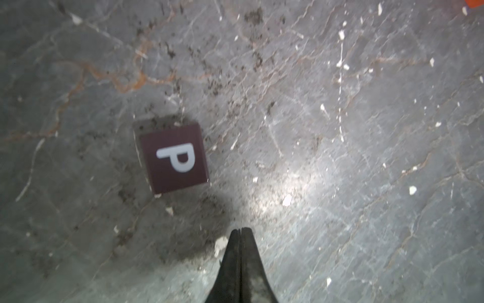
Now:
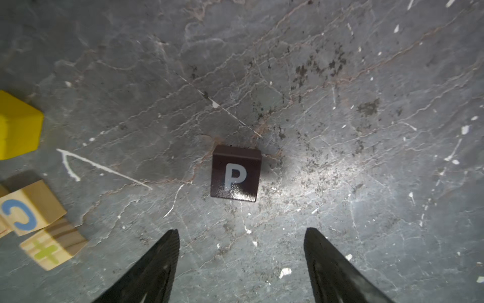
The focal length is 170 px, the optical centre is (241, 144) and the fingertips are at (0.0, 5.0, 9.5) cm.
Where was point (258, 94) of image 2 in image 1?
[131, 5]
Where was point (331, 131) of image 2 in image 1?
[224, 44]
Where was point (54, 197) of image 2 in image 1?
out of view
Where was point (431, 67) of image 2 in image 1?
out of view
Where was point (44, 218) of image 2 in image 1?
out of view
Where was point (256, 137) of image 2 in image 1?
[140, 58]
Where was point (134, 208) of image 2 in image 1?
out of view
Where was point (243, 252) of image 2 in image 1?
[156, 230]
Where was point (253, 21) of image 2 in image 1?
out of view
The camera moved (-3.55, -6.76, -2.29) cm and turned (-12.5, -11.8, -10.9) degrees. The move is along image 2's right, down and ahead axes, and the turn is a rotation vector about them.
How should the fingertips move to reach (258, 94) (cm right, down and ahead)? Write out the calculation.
Same point in image 1: (131, 5)
Lens distortion: small
Without the rotation = (131, 5) rotated by (12.5, 11.8, 10.9) degrees = (190, -70)
Disparity in y = -70 − 94 = -164 px
Pixels from centre = -70 − 144 = -214 px
Depth = (focal length × move down − pixels from centre × move ahead) / disparity = (170 × (-6.76) − (-214) × (-2.29)) / (-164) = (-1149.2 − 490.06) / (-164) = -1639.26 / (-164) = 10.0 cm
Right of the camera ≈ 1.0 cm
Down from the camera ≈ -2.7 cm
From the fingertips = (right, down, depth) − fingertips = (1.0, -2.7, 10.0) − (0.0, 5.0, 9.5) = (1.0, -7.7, 0.5) cm
Is that point where the fingertips would close? no
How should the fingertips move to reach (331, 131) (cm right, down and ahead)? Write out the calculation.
Same point in image 1: (224, 44)
Lens distortion: small
Without the rotation = (224, 44) rotated by (12.5, 11.8, 10.9) degrees = (286, -14)
Disparity in y = -14 − 131 = -145 px
Pixels from centre = -14 − 144 = -158 px
Depth = (focal length × move down − pixels from centre × move ahead) / disparity = (170 × (-6.76) − (-158) × (-2.29)) / (-145) = (-1149.2 − 361.82) / (-145) = -1511.02 / (-145) = 10.4 cm
Right of the camera = (x − centre x) × depth / focal length = (331 − 241) × 10.4 / 170 = 5.5 cm
Down from the camera = (y − centre y) × depth / focal length = (131 − 144) × 10.4 / 170 = -0.8 cm
From the fingertips = (right, down, depth) − fingertips = (5.5, -0.8, 10.4) − (0.0, 5.0, 9.5) = (5.5, -5.8, 0.9) cm
Is that point where the fingertips would close? no
